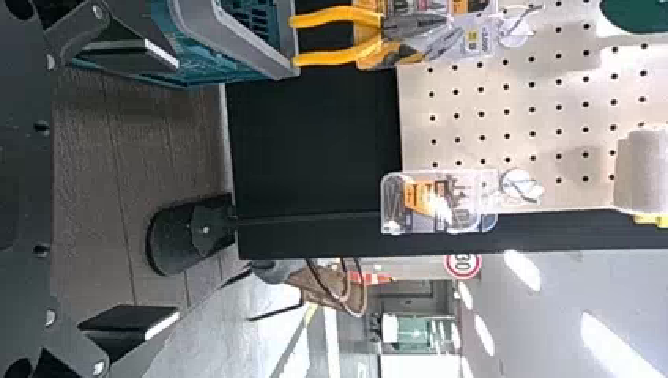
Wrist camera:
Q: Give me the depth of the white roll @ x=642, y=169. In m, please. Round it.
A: Approximately 0.31 m
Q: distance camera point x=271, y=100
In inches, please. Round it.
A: Approximately 20 in
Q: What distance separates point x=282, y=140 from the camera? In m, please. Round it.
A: Approximately 0.50 m
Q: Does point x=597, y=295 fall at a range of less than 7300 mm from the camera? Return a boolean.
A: True
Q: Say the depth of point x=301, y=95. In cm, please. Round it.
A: Approximately 49 cm
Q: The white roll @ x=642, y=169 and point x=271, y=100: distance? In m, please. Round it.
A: Approximately 0.43 m
